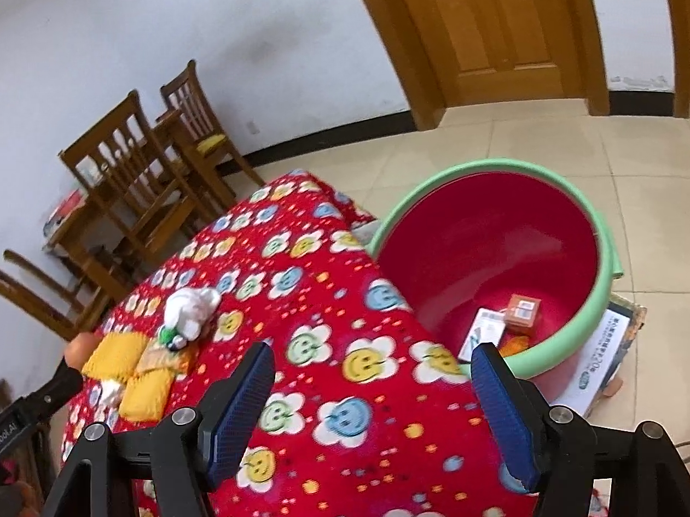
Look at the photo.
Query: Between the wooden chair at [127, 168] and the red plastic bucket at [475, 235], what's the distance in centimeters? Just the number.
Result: 127.9
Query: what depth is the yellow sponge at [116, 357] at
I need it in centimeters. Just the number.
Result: 31.3
